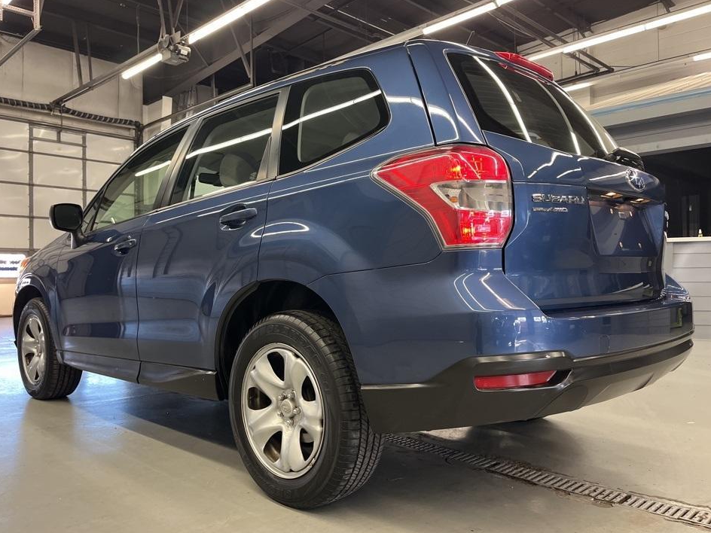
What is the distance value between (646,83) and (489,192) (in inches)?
571

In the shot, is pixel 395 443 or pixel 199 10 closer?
pixel 395 443

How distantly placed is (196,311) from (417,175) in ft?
3.90

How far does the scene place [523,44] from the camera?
48.2 ft

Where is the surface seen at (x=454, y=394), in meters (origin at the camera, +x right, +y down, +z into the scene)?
(0.28, 0.37, 1.66)

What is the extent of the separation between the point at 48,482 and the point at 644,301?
2.43m

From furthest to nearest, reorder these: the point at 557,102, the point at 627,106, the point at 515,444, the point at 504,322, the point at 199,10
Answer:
1. the point at 199,10
2. the point at 627,106
3. the point at 515,444
4. the point at 557,102
5. the point at 504,322

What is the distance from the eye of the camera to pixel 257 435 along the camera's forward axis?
216cm

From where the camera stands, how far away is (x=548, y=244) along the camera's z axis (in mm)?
1764

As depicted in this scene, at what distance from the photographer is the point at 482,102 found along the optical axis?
6.23 ft

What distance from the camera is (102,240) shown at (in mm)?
3192

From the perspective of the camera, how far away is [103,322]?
3.08m

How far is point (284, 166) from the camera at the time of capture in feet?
7.36

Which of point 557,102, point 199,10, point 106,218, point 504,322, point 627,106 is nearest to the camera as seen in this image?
point 504,322

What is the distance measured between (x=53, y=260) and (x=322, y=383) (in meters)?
2.56

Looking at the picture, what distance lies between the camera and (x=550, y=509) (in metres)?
2.09

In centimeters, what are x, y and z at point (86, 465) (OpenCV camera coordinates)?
(-120, 89, 256)

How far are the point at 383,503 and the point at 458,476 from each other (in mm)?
438

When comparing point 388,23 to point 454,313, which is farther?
point 388,23

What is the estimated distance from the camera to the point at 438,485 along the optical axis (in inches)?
91.5

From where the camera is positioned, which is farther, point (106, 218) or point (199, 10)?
point (199, 10)

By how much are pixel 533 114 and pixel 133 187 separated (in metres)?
2.29

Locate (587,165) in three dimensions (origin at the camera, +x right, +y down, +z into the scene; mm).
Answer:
(783, -343, 1960)
